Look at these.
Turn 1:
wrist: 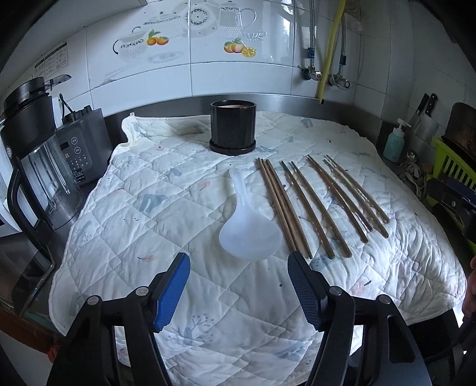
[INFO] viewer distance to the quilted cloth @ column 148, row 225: 244 mm
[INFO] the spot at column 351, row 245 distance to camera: 221 mm
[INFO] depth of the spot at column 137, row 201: 281 mm
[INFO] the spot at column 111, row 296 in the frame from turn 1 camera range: 160 mm
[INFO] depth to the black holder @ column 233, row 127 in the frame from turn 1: 369 mm
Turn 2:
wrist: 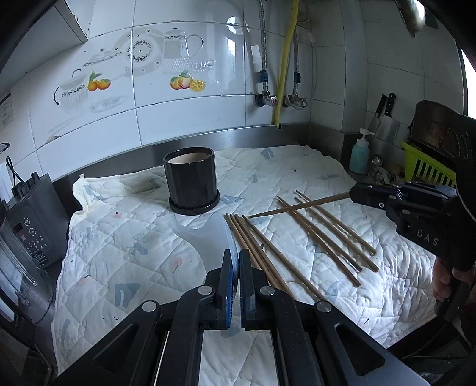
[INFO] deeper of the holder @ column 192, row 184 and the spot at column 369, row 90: The spot at column 369, row 90
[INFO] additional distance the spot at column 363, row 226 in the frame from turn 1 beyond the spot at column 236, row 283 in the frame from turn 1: 57 mm
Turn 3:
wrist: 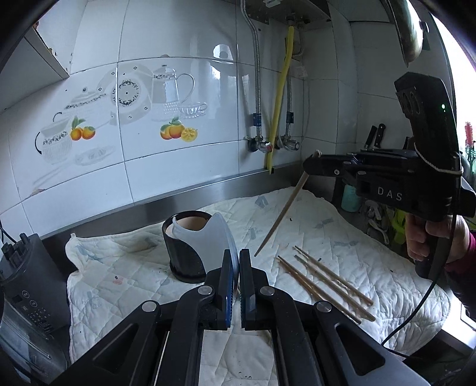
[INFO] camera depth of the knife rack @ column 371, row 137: 617 mm
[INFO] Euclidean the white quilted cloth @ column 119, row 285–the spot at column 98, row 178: 251 mm
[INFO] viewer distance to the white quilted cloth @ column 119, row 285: 311 mm
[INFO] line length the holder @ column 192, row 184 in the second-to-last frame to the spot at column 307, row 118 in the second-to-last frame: 617 mm
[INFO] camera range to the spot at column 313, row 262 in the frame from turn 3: 380 mm
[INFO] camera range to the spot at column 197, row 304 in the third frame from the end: 168 mm
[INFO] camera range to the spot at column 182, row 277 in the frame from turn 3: 340 mm
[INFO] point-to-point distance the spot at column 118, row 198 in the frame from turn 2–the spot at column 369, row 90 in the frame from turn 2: 1065 mm
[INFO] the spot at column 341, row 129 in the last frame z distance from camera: 579 mm
